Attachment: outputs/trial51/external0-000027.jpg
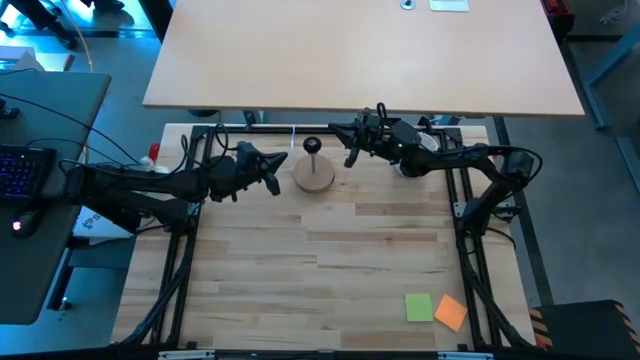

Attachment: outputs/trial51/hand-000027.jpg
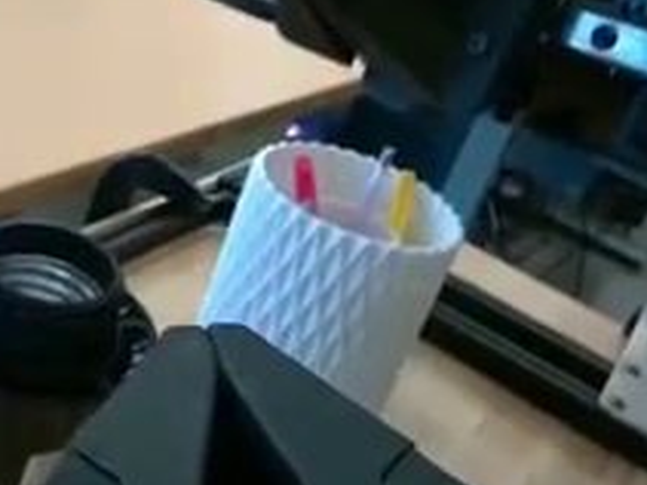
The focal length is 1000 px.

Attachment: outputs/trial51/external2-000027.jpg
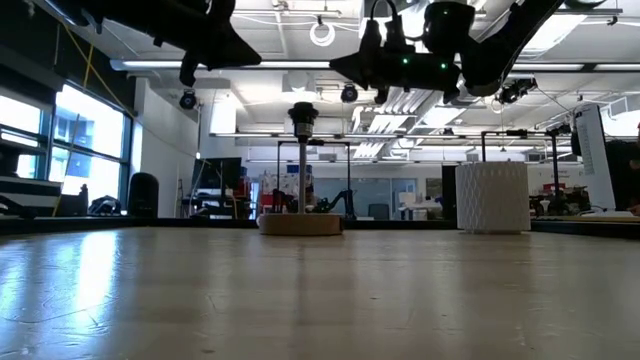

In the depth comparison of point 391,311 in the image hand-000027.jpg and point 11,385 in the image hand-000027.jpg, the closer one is point 11,385 in the image hand-000027.jpg.
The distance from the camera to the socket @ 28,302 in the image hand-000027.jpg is 19.0 centimetres.
